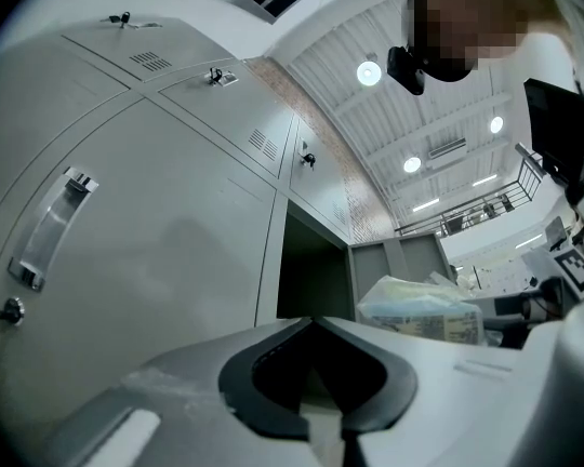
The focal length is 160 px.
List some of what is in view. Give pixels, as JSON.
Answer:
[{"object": "packet", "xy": [421, 305]}]

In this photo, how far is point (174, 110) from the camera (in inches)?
6.99

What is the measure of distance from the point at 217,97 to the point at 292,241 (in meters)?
0.364

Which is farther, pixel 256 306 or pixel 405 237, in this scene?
pixel 405 237

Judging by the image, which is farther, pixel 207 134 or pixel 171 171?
pixel 207 134

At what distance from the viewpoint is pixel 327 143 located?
2.134 m

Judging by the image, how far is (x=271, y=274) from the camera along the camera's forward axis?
217 mm

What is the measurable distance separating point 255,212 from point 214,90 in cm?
28.2

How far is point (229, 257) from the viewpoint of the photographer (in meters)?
0.180

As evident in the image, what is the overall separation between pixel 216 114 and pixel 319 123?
103.85 inches

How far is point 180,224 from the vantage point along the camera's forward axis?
0.151 metres

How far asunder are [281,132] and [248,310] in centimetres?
41.9

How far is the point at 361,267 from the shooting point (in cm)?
40.1

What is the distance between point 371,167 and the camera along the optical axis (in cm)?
393.8

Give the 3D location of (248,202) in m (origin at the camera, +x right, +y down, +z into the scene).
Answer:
(-0.063, -0.044, 0.230)

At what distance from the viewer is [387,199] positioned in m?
4.497

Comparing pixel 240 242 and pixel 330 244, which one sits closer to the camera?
pixel 240 242

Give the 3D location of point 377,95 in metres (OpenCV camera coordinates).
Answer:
(1.804, -3.001, 2.611)
